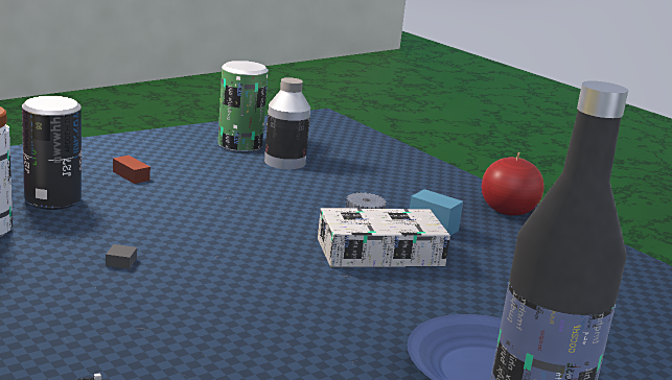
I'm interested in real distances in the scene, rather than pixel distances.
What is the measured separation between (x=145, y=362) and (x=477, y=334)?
311mm

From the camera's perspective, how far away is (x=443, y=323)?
872 mm

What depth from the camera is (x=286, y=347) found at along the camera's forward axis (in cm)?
83.7

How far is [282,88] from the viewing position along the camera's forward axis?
1257mm

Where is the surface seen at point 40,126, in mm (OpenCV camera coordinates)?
(-334, -72, 1029)

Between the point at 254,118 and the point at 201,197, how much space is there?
0.660 ft

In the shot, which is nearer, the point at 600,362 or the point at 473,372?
the point at 600,362

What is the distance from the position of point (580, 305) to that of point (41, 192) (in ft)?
2.205

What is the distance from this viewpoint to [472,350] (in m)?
0.858

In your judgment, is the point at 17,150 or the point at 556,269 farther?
the point at 17,150

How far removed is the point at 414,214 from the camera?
1063mm

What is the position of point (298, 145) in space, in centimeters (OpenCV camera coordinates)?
(-5.2, -6.2, 127.2)

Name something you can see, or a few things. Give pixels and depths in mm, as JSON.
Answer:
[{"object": "block", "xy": [131, 169], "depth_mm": 1170}]

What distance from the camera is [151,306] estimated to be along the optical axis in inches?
34.71

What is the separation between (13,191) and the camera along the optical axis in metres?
1.110

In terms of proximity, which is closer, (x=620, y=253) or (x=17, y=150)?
(x=620, y=253)

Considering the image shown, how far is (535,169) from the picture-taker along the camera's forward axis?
1176 millimetres

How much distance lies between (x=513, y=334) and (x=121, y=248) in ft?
1.539
